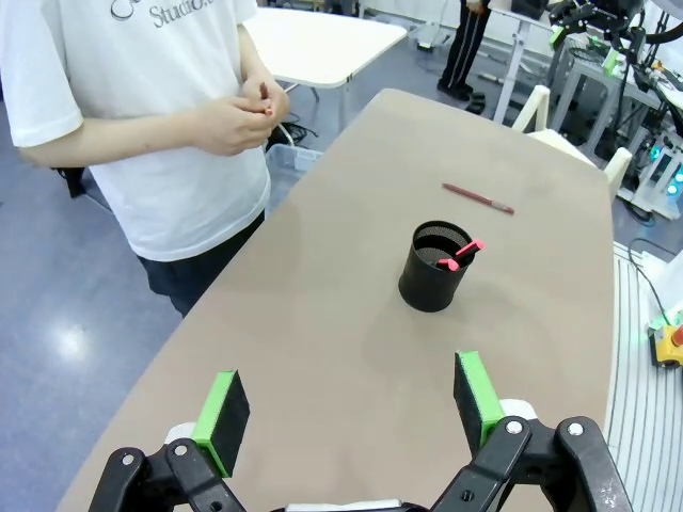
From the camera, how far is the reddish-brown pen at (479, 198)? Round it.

67 centimeters.

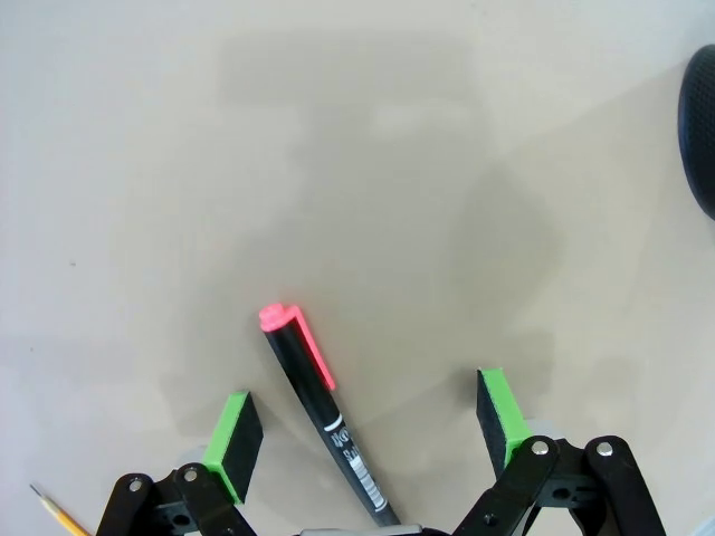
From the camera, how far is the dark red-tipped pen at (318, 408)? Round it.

14 centimeters.

